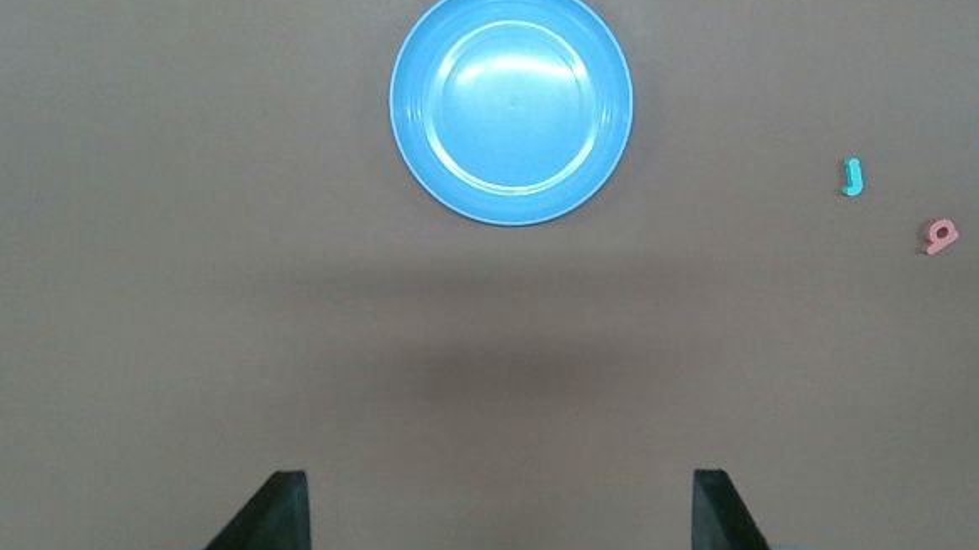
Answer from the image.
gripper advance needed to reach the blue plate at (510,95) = 15.6 in
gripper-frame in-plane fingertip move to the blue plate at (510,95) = 0.7 in left / 5.8 in up
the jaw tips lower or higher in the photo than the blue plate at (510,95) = lower
